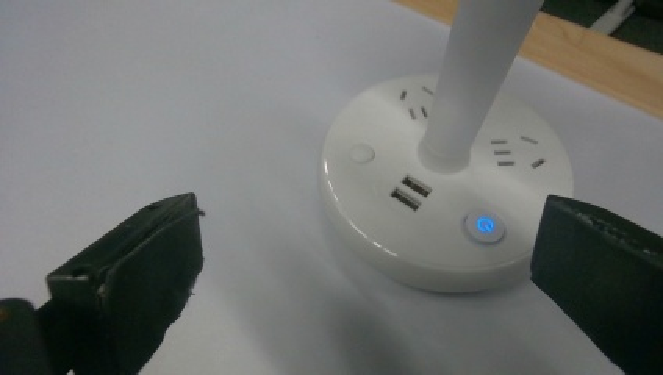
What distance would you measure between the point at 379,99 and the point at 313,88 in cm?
6.6

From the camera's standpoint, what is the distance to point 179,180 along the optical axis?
0.639 feet

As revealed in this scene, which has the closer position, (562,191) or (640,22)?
(562,191)

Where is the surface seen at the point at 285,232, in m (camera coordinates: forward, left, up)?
(0.175, 0.023, -0.023)

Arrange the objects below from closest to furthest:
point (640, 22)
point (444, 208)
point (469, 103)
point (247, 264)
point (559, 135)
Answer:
point (469, 103) → point (444, 208) → point (247, 264) → point (559, 135) → point (640, 22)

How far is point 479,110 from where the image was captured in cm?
12.5

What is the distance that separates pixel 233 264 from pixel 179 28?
0.21 metres

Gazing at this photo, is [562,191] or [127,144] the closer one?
[562,191]

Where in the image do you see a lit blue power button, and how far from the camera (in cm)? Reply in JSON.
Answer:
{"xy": [487, 227], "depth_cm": 13.9}

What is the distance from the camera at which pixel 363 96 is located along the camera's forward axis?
18.3cm

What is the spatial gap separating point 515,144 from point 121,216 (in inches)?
8.10

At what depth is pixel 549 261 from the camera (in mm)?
82

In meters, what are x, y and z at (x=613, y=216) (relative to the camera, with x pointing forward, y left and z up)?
(0.073, -0.061, -0.006)

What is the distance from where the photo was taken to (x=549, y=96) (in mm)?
218

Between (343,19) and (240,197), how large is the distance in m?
0.17

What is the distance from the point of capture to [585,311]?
0.07 m

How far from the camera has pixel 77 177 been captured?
0.654ft

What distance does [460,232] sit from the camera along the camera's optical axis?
5.45 inches
